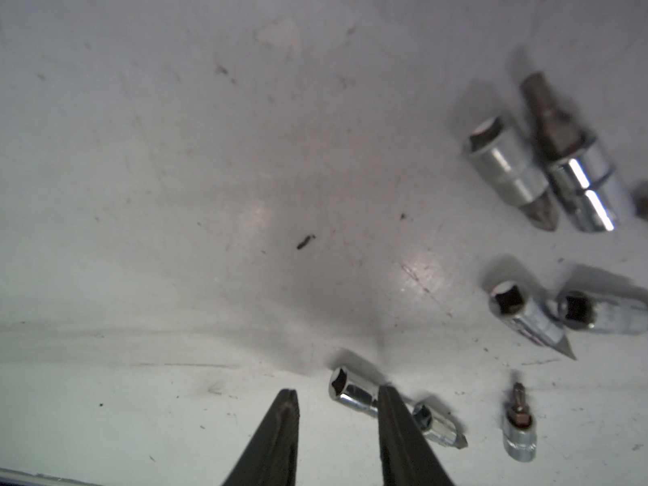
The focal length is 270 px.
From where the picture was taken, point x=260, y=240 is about 7.7 cm away.
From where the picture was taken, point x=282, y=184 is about 6.9 cm away.
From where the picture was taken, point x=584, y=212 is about 6.6 cm away.
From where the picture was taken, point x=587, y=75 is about 5.6 cm away.
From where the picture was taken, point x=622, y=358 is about 9.8 cm away.
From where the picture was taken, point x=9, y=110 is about 6.1 cm away.
